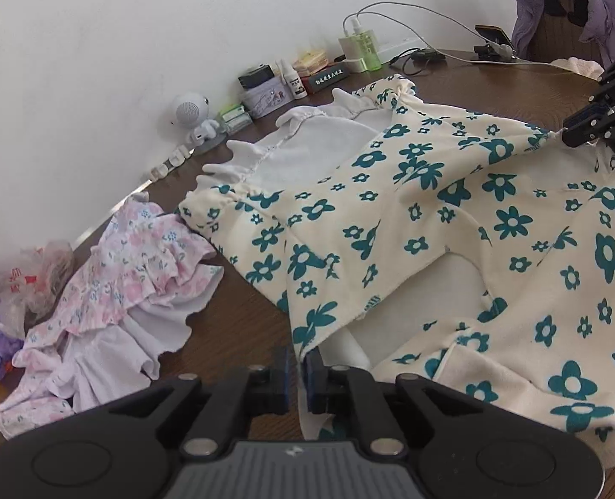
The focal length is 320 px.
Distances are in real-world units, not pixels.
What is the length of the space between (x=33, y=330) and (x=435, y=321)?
0.43 m

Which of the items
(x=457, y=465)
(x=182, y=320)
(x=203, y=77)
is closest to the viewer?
(x=457, y=465)

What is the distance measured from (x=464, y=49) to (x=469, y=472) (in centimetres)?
113.5

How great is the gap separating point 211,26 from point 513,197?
0.66m

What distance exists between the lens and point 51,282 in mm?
455

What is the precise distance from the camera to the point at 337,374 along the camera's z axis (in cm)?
9.9

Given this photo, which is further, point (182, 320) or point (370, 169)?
point (370, 169)

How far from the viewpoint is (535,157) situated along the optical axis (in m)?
0.22

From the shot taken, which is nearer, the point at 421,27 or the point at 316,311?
the point at 316,311

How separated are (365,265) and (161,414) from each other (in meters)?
0.16

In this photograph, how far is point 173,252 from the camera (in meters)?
0.31

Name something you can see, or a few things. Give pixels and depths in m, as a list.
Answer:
- crumpled pink floral garment [125, 278]: 0.296 m
- brown wooden table [231, 325]: 0.233 m
- white frilled collar [308, 138]: 0.379 m

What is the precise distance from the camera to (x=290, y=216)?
26.5 centimetres

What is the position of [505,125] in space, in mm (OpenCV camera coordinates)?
(192, -125, 248)

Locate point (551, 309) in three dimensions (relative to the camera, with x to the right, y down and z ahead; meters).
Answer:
(0.135, 0.029, 0.135)

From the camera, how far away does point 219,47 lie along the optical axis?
22.46 inches

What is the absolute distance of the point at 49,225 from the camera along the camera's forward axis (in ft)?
1.86

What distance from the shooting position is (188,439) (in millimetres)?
56
